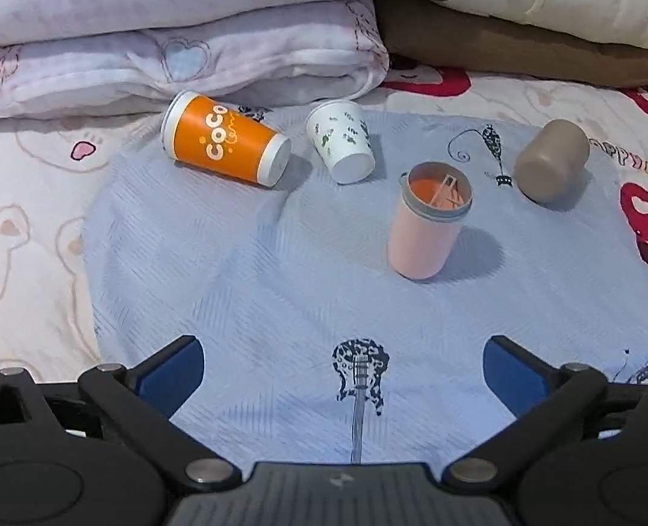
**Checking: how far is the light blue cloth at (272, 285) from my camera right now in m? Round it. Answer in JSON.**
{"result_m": 0.44}

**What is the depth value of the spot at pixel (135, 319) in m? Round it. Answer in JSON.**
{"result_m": 0.41}

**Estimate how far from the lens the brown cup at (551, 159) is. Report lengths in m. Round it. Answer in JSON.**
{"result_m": 0.47}

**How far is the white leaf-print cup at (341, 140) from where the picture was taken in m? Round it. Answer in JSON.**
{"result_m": 0.48}

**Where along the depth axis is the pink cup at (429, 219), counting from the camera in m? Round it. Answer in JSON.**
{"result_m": 0.36}

